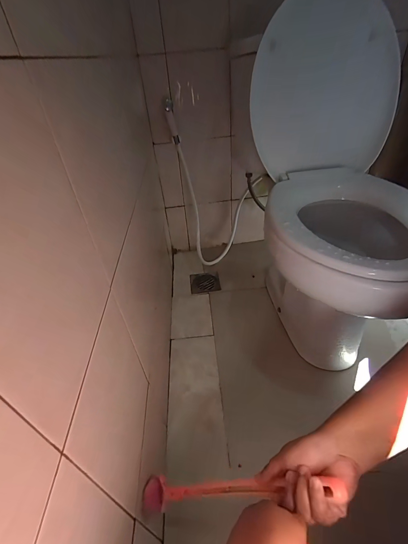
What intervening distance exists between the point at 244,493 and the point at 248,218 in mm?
986

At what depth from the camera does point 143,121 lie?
0.858 metres

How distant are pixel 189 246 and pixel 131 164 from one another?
0.456 metres

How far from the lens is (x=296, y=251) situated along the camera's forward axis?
0.514m

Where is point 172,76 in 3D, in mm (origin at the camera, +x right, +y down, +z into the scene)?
(-96, -592, 826)

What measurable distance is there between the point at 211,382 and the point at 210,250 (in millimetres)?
677

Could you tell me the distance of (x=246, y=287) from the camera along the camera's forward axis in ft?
3.452

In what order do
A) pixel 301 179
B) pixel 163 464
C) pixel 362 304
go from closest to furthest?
pixel 362 304 < pixel 163 464 < pixel 301 179

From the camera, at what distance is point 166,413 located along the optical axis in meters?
0.676

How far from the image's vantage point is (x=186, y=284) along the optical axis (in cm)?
110.7

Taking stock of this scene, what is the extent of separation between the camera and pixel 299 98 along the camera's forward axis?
35.82 inches

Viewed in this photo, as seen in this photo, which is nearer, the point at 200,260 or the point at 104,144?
the point at 104,144

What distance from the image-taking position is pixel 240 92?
35.14 inches

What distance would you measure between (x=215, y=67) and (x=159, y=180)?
1.333 ft

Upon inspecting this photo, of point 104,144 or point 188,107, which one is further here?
point 188,107

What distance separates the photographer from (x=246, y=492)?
0.361 m

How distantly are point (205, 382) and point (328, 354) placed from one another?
0.342 m

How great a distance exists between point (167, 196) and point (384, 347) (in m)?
0.907

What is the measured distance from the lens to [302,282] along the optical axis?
526 millimetres

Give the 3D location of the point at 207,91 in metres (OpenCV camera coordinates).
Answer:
(0.011, -0.572, 0.861)

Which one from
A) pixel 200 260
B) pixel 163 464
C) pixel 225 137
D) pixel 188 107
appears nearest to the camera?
pixel 163 464

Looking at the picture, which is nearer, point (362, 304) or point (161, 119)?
point (362, 304)

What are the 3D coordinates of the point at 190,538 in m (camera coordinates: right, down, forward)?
(-0.026, 0.500, 0.511)
